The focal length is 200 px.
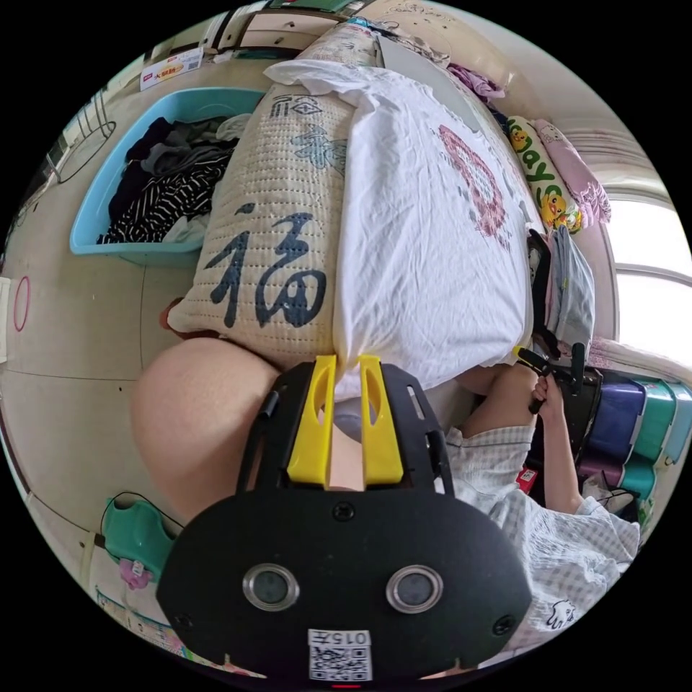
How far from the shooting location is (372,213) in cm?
18.3

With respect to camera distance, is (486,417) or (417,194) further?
(486,417)

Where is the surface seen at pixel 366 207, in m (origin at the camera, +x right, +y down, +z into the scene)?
(0.019, -0.151, 0.179)

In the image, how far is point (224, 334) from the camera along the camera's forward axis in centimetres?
17.9

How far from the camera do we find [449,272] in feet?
0.803

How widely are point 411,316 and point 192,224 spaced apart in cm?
58.0

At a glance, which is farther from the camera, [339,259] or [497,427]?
[497,427]

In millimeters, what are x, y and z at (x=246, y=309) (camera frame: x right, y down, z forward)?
(-90, -38, 164)

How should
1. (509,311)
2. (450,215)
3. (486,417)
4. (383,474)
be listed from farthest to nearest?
(486,417) → (509,311) → (450,215) → (383,474)

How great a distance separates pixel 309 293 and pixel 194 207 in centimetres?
51.0

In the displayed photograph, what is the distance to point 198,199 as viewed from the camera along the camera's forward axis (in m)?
0.335

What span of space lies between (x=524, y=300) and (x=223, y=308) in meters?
0.715

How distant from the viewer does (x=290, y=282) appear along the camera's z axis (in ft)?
0.532

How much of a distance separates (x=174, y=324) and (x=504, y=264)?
621 mm

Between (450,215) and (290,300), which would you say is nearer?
(290,300)

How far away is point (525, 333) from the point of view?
50.2 cm

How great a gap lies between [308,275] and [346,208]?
7.8 centimetres

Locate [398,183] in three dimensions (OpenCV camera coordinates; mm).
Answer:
(64, -212, 197)

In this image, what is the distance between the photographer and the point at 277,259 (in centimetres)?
15.6

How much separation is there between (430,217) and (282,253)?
0.204 m

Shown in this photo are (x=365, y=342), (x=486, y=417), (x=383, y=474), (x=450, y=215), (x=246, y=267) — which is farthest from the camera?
(x=486, y=417)

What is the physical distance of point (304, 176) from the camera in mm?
154

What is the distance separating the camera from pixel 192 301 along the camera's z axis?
164 mm
